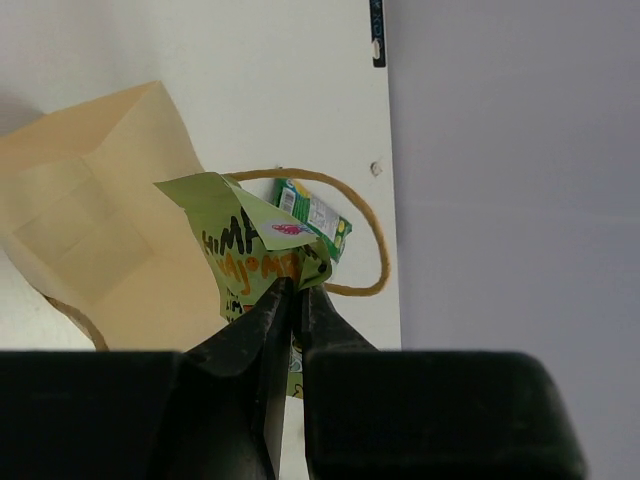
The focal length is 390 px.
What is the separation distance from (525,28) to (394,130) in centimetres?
22.7

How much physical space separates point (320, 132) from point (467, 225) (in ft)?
0.905

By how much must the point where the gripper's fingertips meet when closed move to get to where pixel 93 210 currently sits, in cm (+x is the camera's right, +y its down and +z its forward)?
(-18.5, -4.6, 19.0)

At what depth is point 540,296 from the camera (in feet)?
1.867

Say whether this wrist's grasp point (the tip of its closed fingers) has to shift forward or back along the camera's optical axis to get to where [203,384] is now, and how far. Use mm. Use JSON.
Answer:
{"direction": "back", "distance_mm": 111}

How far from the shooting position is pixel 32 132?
291mm

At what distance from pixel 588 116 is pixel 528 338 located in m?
0.328

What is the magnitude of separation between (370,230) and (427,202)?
0.354ft

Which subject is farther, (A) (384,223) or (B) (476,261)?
(A) (384,223)

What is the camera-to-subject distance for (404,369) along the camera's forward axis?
0.109 ft

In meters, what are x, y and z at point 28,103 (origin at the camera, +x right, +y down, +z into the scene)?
(-0.217, -0.107, 0.297)

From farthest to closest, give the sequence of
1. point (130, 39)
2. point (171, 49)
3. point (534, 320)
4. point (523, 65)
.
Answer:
1. point (534, 320)
2. point (523, 65)
3. point (171, 49)
4. point (130, 39)

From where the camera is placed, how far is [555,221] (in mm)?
525

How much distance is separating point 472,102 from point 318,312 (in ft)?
1.785

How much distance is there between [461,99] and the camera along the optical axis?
0.561 metres

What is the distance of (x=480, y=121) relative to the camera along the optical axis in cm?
55.2

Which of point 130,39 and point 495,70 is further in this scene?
point 495,70

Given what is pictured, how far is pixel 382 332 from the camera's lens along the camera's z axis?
71.2 centimetres

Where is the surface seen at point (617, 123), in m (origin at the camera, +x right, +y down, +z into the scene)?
(0.352, -0.139, 0.447)

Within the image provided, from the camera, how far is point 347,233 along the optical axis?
0.589 metres

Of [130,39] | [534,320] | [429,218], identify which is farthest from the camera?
[429,218]

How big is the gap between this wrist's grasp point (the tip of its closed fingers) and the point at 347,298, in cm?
48.2

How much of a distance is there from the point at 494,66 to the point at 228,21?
1.141 feet

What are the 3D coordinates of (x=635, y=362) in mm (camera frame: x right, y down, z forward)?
(423, 155, 509)

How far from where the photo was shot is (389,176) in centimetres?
66.2

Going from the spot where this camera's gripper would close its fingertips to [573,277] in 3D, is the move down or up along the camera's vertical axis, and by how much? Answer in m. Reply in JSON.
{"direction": "down", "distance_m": 0.029}

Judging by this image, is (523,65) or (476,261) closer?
(523,65)
